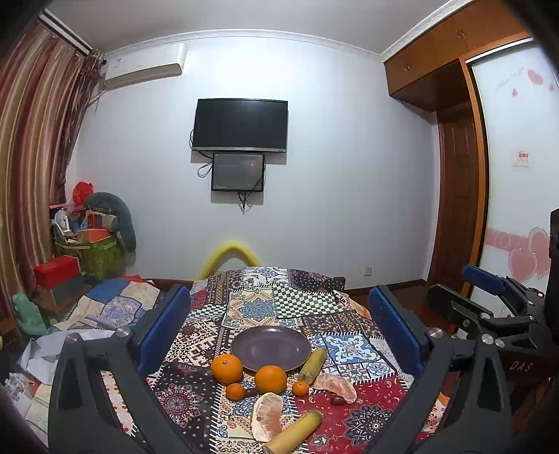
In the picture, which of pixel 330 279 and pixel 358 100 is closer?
pixel 330 279

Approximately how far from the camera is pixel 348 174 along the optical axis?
175.9cm

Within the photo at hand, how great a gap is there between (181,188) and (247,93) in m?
0.951

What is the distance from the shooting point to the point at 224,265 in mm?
1701

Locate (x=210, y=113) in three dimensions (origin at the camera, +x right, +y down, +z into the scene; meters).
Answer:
(-0.542, -0.867, 1.447)

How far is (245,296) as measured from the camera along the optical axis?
0.774m

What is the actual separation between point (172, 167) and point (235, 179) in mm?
555

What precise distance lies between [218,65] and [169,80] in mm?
450

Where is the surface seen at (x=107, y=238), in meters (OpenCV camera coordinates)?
(-1.357, 0.104, 1.287)

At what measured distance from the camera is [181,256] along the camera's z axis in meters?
1.650

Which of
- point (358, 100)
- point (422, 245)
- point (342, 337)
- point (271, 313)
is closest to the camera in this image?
point (342, 337)

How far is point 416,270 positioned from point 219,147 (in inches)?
93.84

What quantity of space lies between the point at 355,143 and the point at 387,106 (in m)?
0.623

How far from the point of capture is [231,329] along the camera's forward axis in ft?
1.867

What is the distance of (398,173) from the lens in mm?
1836

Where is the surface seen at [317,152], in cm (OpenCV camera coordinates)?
(30.5, -60.5, 169.0)

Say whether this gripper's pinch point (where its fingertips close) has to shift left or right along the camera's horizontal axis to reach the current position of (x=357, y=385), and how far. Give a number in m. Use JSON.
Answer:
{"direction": "right", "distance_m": 0.160}

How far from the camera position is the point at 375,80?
1655 mm

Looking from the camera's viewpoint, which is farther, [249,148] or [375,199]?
[375,199]

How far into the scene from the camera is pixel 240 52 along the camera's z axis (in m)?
1.439

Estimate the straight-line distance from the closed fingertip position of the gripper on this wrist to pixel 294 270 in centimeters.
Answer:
86.6

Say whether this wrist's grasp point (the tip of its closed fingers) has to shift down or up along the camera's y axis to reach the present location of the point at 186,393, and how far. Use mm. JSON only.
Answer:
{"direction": "down", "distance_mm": 279}

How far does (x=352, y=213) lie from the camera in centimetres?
182.1

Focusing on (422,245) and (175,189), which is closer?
(175,189)

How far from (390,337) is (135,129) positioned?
2.074 m

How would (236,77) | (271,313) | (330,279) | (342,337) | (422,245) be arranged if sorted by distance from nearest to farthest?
(342,337) → (271,313) → (330,279) → (236,77) → (422,245)

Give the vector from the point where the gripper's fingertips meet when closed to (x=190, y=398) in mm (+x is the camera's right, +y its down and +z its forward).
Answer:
(-163, 280, 137)
